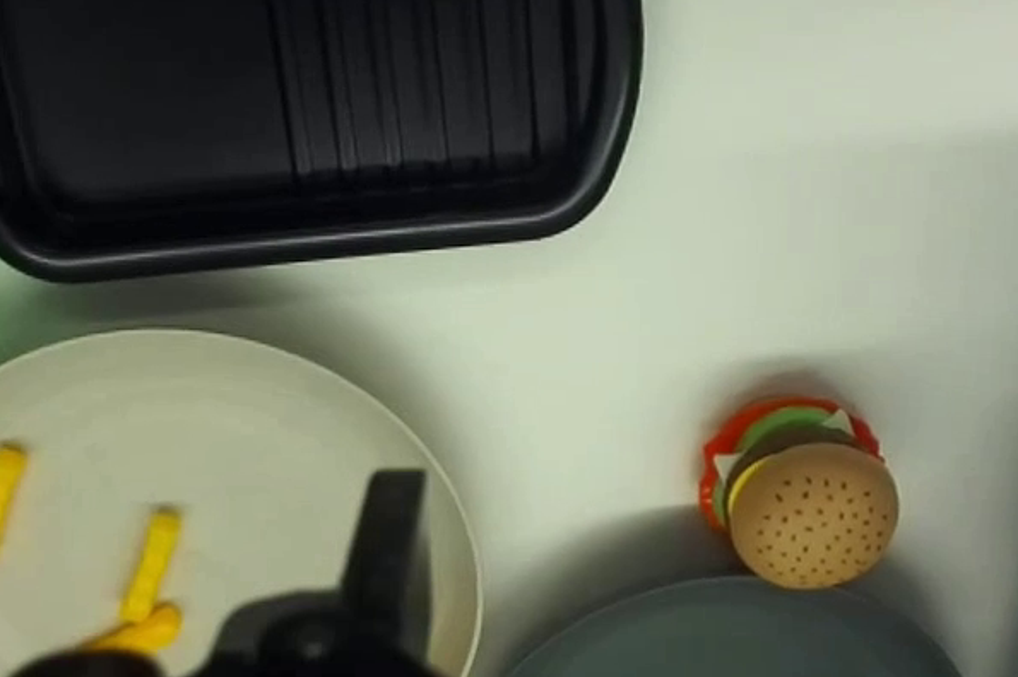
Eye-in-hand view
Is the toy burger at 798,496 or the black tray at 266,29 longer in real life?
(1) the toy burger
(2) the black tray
2
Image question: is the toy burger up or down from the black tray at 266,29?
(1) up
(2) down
2
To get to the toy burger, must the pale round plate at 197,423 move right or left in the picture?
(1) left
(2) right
2
